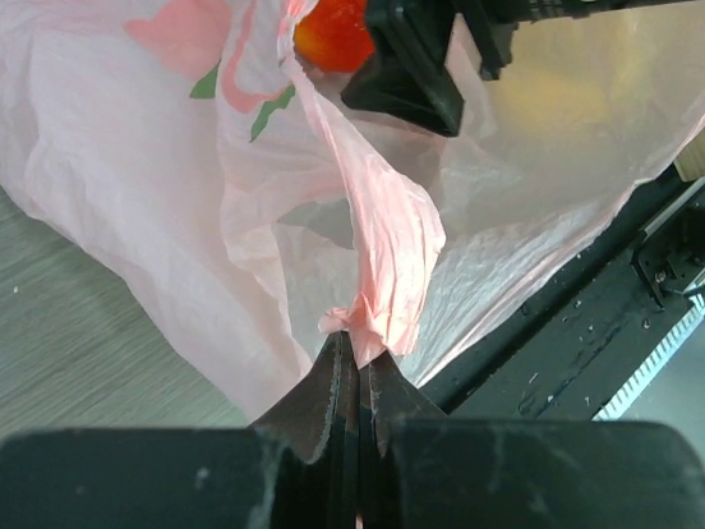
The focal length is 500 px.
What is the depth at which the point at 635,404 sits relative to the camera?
0.50 m

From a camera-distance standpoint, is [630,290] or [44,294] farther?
[630,290]

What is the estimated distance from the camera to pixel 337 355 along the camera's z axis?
4.67 inches

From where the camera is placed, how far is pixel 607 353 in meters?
0.49

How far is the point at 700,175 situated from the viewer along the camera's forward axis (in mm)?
553

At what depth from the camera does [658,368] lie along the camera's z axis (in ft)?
1.69

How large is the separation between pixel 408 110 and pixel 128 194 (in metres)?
0.20

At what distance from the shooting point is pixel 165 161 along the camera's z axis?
0.37 meters

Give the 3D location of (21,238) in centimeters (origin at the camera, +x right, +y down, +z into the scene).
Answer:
(-20.8, -1.6, 32.0)

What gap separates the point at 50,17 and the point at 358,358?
1.168ft

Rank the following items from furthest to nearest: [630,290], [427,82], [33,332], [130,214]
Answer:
[630,290], [130,214], [33,332], [427,82]

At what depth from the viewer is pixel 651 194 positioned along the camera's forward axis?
21.91 inches

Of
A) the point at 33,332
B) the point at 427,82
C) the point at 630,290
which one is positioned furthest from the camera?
the point at 630,290

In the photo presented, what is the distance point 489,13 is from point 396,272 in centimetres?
16.4

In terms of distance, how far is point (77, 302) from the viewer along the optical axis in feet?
1.07

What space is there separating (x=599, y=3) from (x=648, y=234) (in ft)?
1.32

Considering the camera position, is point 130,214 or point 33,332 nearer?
point 33,332

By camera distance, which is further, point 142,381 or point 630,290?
point 630,290

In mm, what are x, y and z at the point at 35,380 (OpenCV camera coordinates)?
(-196, 72, 311)

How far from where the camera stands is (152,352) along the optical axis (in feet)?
1.11

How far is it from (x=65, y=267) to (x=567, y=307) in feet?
1.40

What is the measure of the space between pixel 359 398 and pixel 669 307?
55.6 centimetres

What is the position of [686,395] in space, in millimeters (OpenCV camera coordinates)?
(366, 143, 529)
